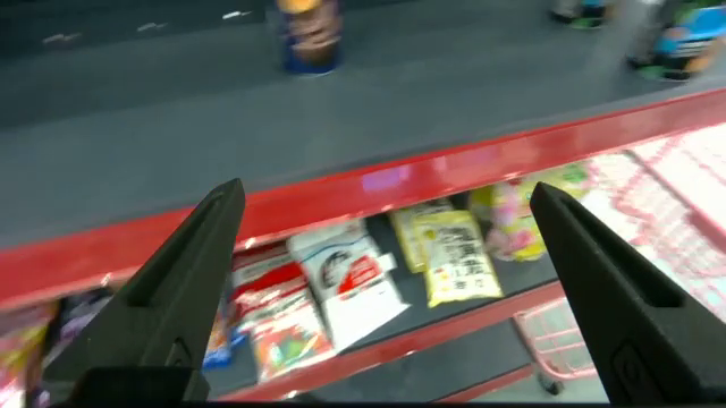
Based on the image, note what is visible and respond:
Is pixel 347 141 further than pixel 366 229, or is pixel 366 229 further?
pixel 366 229

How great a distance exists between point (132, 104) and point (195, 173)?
135 mm

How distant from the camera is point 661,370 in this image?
7.1cm

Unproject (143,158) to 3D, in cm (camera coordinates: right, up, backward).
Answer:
(-17.8, 4.3, -30.0)

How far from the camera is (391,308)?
641mm

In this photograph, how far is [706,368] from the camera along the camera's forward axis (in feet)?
0.212

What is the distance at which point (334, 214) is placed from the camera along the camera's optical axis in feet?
0.971

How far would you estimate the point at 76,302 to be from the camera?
64.3 cm

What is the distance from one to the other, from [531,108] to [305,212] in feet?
0.736

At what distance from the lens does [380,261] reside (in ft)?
2.207

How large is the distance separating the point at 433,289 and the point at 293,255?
26.0cm

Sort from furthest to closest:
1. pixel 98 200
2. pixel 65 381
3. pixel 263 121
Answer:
pixel 263 121
pixel 98 200
pixel 65 381

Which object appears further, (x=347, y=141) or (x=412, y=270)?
(x=412, y=270)

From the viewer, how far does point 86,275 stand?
10.32 inches

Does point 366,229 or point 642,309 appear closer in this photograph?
point 642,309

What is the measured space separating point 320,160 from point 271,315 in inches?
15.62

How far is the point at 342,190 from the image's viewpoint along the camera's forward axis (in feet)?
0.951

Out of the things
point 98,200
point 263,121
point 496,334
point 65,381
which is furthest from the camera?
point 496,334

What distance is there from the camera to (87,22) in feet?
1.369

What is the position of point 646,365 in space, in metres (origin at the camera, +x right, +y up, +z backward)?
(0.058, -0.031, -0.075)

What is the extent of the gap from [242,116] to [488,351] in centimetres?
93.2

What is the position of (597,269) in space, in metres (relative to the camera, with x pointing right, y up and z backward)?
(0.059, -0.015, -0.092)

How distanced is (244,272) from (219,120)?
0.392 metres
